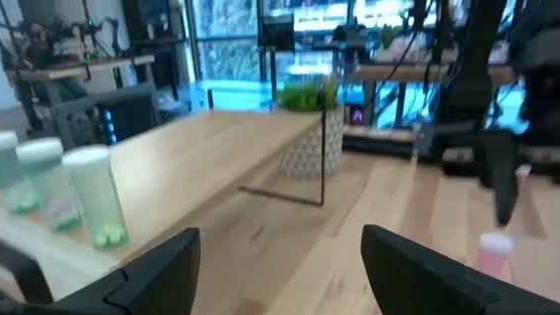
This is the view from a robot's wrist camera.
- vertical offset of the pink bottle located at [496, 243] from the tool axis in the end effector's frame?
- Down by 11.0 cm
- on the wrist cam picture how far up or down is the pale green medicine bottle located at [87, 160] from where the fingers aim
- Up by 0.4 cm
- Tell me which way, left or right, the TCP should go for the pale green medicine bottle located at [87, 160].
- Left
- Please say if the pink bottle located at [496, 243] is on the left or right of the tool.
- Right
- distance from camera to the pale green medicine bottle located at [87, 160]?
- 19.0 cm
- After a 13 cm push forward along its pointing axis, is the end effector still shy of the pink bottle located at [496, 243]?
- Yes
